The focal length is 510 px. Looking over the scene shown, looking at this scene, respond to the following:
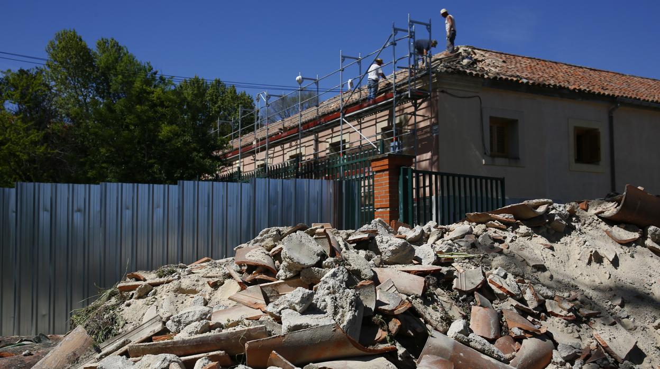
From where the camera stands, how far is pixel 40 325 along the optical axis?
703cm

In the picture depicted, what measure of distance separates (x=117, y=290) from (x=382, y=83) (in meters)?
10.6

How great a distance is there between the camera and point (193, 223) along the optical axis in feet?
27.1

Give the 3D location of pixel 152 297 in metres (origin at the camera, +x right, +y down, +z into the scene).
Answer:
(-2.15, 1.37, 6.23)

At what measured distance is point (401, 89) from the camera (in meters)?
13.7

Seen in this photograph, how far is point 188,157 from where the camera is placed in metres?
16.1

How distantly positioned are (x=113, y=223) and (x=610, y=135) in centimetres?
1494

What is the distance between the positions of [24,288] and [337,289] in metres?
4.75

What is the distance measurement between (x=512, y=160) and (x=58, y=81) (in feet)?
97.8

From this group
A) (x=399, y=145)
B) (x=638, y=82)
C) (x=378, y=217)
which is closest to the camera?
(x=378, y=217)

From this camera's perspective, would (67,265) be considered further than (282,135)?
No

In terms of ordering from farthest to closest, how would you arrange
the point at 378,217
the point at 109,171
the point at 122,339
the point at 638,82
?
the point at 638,82
the point at 109,171
the point at 378,217
the point at 122,339

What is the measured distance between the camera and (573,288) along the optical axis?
6828mm

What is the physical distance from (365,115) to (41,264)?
1006 centimetres

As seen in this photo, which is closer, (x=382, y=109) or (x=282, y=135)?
(x=382, y=109)

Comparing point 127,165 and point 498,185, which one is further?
point 127,165

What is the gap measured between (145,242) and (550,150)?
12082 mm

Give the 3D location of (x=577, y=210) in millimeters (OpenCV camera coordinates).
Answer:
(4071, 421, 8461)

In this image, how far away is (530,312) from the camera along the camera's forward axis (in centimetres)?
599

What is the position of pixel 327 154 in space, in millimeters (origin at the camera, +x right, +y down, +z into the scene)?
(-76, -957, 16484)

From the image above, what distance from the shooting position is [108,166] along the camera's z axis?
623 inches

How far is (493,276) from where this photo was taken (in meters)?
6.38

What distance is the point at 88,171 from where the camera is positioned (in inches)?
674
